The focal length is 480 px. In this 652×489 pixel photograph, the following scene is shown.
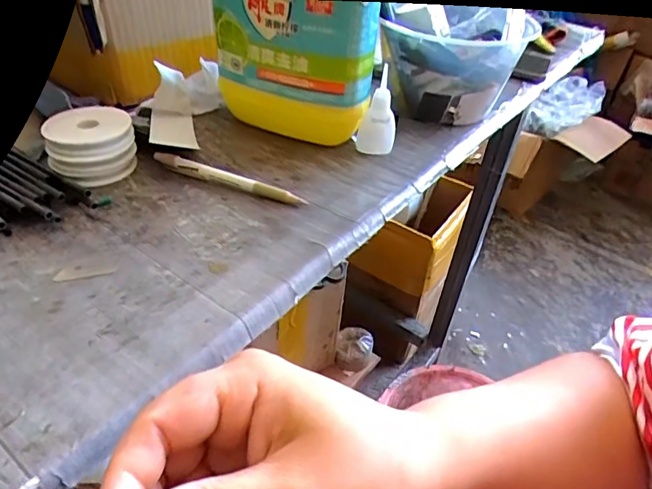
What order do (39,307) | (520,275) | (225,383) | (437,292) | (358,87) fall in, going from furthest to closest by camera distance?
(520,275) → (437,292) → (358,87) → (39,307) → (225,383)

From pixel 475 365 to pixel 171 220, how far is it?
1178mm

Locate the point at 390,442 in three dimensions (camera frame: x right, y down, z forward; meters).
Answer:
(0.023, 0.071, 0.173)

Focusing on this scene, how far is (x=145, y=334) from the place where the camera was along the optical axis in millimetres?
276

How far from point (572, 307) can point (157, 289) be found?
1.498 metres

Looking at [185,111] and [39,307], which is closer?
[39,307]

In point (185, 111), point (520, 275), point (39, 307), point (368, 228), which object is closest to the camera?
point (39, 307)

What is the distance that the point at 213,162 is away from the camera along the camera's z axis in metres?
0.427

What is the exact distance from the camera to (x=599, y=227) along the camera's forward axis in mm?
1989

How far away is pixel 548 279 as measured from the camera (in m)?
1.691

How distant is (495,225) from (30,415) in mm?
1896

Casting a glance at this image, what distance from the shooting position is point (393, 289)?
1.165 meters

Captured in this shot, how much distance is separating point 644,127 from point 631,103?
1.597ft

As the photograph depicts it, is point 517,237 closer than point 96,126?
No

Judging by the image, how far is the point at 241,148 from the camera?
44.7 cm

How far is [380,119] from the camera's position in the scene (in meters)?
0.433

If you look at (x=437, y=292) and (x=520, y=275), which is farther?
(x=520, y=275)

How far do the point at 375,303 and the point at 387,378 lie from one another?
0.197 m

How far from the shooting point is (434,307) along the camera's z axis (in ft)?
3.759

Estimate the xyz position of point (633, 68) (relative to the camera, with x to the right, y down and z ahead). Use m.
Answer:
(1.533, -0.877, 2.419)

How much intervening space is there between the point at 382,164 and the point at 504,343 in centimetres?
109.8

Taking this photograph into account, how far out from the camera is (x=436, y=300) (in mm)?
1136

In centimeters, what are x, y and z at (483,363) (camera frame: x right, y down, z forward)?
(43.7, 33.1, 134.6)
